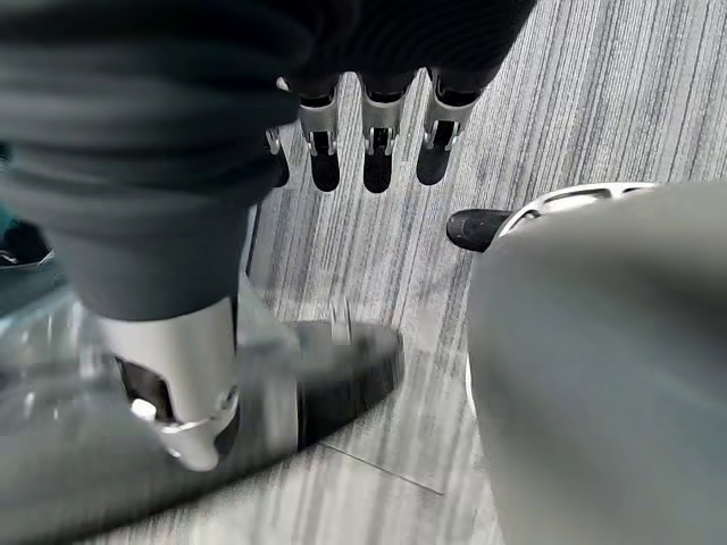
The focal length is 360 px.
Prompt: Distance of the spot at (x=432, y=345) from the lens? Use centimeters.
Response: About 57.1 centimeters.

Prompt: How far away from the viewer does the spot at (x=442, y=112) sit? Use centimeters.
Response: Its depth is about 13.8 centimeters.

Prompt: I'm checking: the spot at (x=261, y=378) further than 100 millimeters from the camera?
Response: Yep.

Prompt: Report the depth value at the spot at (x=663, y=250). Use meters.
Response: About 0.142 meters from the camera.

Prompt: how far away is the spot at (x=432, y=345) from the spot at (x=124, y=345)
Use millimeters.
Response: It's about 543 millimeters.

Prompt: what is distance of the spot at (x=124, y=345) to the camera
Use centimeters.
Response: Close to 6.4 centimeters.

